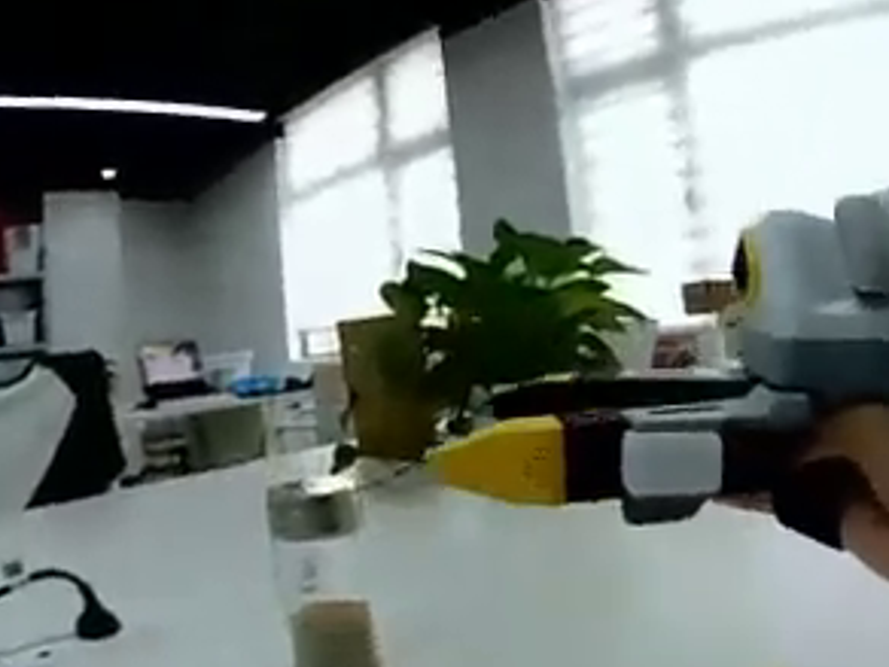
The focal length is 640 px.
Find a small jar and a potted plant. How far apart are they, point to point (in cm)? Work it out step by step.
Small jar: at (312, 510), depth ≈ 33.9 cm
Potted plant: at (522, 312), depth ≈ 87.4 cm
Difference across the image ≈ 27.9 cm
Depth difference = 87.4 − 33.9 = 53.5 cm
Straight-line distance = √(difference across the image² + depth difference²) = √(27.9² + 53.5²) = 60.3 cm
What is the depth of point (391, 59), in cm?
331.9
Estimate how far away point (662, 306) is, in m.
2.393
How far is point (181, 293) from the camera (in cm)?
518.6
